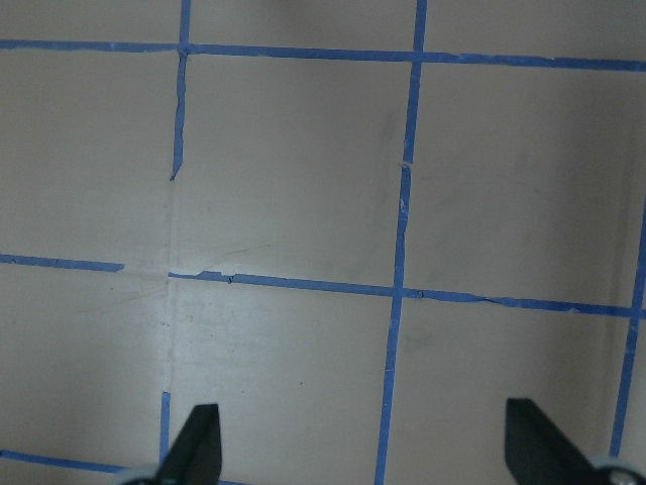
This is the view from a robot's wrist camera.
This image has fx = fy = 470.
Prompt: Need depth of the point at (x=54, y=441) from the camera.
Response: 21.7 in

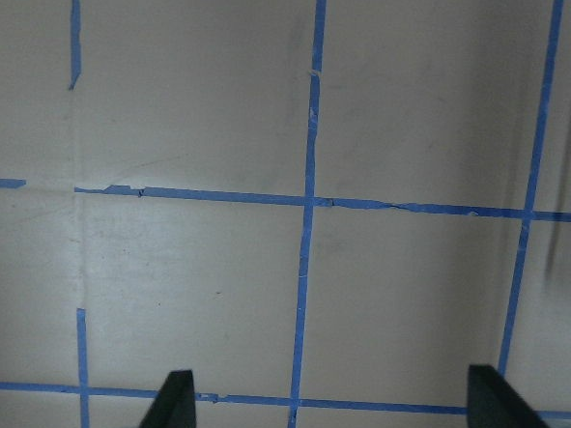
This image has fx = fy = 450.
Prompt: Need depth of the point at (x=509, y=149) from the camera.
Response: 18.5 in

